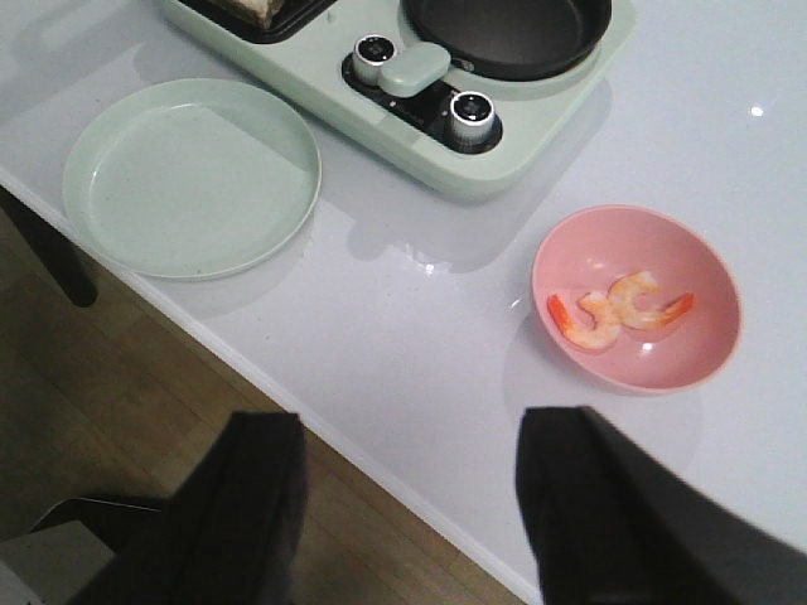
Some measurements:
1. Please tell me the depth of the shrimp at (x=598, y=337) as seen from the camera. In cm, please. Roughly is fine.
43cm
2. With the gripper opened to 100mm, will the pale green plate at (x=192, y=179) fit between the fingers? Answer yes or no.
No
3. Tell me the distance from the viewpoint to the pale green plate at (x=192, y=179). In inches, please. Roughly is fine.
19in
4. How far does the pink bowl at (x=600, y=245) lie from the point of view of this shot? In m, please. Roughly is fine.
0.44m
